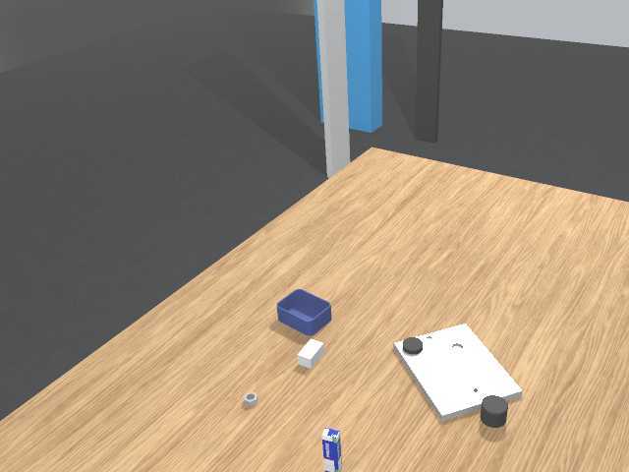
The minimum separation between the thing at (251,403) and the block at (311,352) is 9.5 centimetres.
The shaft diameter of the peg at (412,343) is 3.3 centimetres.
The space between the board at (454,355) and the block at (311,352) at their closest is 11.6 centimetres.
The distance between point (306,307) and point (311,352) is 14.5 centimetres.
